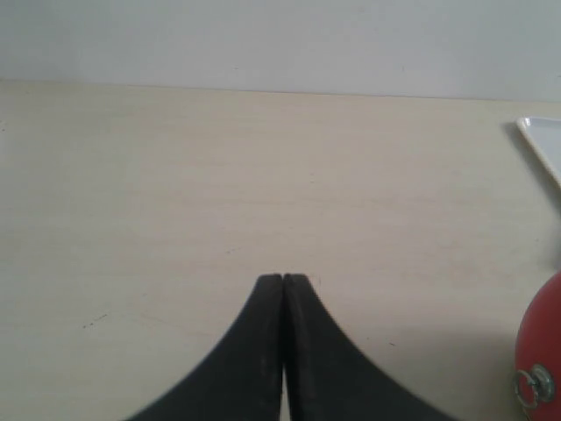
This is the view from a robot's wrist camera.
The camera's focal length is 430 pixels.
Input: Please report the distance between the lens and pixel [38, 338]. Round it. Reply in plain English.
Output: Close to 12 inches.
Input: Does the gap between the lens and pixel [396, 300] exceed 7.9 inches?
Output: Yes.
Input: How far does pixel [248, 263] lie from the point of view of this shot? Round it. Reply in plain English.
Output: About 14 inches from the camera.
